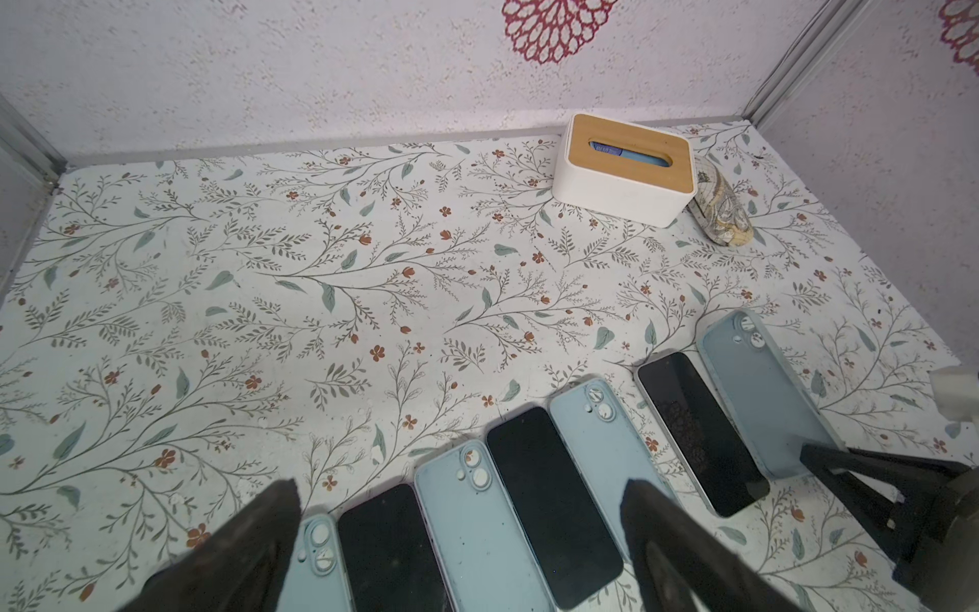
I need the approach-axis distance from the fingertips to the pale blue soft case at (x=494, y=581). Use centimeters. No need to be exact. about 10 cm
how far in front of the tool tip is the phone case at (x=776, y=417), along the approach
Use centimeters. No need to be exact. about 18 cm
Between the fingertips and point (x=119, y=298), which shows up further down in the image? the fingertips
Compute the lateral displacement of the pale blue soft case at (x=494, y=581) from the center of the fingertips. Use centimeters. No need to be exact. right 3 cm
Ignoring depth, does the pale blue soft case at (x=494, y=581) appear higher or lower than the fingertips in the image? lower
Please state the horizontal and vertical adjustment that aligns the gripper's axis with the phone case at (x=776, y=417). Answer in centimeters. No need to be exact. right 30 cm, down 15 cm
